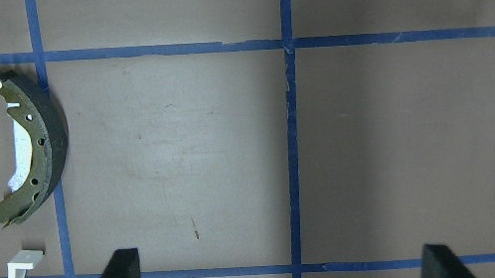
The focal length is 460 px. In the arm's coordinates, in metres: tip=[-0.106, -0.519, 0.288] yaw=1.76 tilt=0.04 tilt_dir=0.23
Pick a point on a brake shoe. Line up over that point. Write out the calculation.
Brake shoe: at (37, 149)
Spot straight below the gripper: (256, 102)
Error right in the picture ≈ -0.211 m
Error up in the picture ≈ -0.039 m
Picture right, in the arm's axes = (cos(yaw), sin(yaw)) = (cos(1.76), sin(1.76)) = (-0.188, 0.982)
Picture up, in the arm's axes = (-sin(yaw), cos(yaw)) = (-0.982, -0.188)
Move = error right · picture right + error up · picture up = -0.211 · (-0.188, 0.982) + (-0.039) · (-0.982, -0.188) = (0.078, -0.200) m
Goal = tip + move = (-0.106, -0.519) + (0.078, -0.200) = (-0.028, -0.719) m
Length of the move = √(0.078² + (-0.200)²) = 0.215 m
Lined up before the move (within 0.02 m)? 0.215 ≥ 0.02, so no
